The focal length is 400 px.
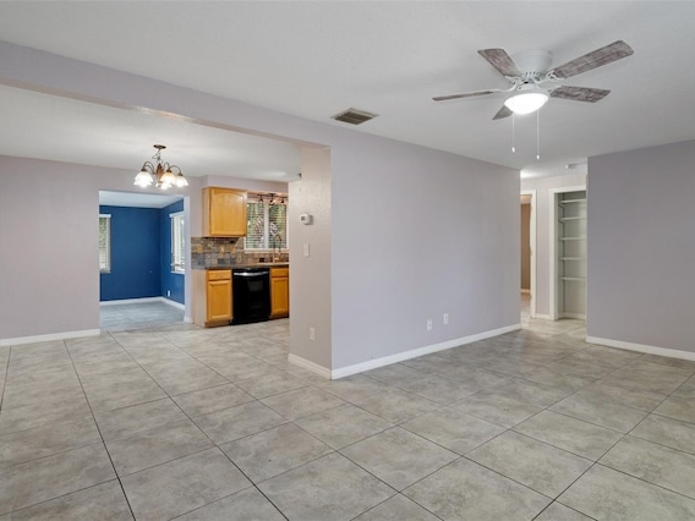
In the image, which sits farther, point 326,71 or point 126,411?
point 126,411

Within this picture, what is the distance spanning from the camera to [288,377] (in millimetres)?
3881

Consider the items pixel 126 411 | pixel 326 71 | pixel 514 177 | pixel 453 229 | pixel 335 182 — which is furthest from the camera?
pixel 514 177

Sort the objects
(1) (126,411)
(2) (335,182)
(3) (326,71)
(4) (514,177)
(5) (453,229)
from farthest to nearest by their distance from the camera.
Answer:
(4) (514,177)
(5) (453,229)
(2) (335,182)
(1) (126,411)
(3) (326,71)

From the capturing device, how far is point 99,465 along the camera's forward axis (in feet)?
7.73

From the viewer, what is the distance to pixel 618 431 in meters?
2.66

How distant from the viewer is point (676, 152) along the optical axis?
14.3 feet

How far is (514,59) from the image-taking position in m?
2.39

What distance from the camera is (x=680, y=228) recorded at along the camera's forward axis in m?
4.34

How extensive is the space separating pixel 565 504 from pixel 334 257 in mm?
2552

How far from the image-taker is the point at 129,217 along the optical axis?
9722 millimetres

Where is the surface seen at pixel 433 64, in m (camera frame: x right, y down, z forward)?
(0.55, -1.25, 2.53)

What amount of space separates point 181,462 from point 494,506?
1.74 meters

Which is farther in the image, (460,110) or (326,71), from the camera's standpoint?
(460,110)

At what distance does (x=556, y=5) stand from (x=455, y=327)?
3.71m

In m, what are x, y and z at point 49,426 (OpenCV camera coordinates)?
(-2.11, 1.18, 2.89)

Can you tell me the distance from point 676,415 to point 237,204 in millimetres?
6231

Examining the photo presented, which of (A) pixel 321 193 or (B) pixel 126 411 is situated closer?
(B) pixel 126 411

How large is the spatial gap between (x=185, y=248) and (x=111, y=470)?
16.8ft

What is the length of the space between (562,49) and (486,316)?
3.73 meters

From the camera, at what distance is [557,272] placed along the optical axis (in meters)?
6.75

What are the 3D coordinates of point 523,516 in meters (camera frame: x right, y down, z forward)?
(0.82, 1.19, 1.84)

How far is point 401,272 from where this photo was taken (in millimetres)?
4365
